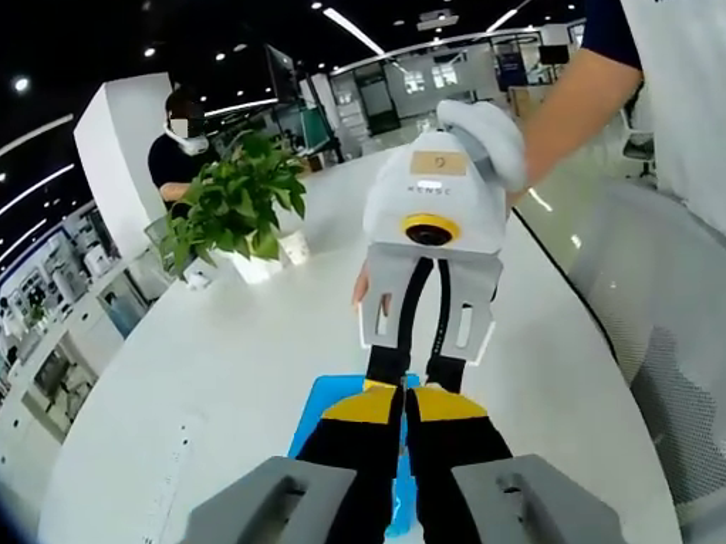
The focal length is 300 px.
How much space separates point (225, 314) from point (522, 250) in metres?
0.637

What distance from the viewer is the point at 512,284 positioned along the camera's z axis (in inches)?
15.99

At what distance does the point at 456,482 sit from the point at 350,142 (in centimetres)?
622.1

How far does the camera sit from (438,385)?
0.525 feet

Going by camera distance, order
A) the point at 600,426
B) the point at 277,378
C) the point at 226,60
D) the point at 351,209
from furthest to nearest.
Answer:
1. the point at 226,60
2. the point at 351,209
3. the point at 277,378
4. the point at 600,426

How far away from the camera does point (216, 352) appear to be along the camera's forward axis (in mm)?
527

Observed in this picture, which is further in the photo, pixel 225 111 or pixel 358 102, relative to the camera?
pixel 358 102

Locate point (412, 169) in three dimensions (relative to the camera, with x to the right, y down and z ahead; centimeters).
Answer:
(2.1, -4.5, 12.4)

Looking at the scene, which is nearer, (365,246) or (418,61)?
(365,246)

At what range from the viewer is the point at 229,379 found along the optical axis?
17.76 inches

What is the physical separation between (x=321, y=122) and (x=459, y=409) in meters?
1.866

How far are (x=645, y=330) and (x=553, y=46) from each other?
5.207 meters

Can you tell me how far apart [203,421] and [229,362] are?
0.127m

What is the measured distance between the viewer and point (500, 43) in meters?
4.053

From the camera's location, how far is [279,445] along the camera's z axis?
0.318 metres

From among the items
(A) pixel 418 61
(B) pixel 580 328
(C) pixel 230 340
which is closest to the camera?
(B) pixel 580 328

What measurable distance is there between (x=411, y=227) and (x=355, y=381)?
0.227m

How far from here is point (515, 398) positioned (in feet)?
0.870

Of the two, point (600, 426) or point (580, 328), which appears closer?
point (600, 426)

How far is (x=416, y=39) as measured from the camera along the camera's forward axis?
4.470 m

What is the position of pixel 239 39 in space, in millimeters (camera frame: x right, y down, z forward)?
(-1816, -3065, 2901)

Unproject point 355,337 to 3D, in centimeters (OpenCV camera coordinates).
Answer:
(-1.2, 9.8, 44.2)

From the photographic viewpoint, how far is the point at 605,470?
0.153m
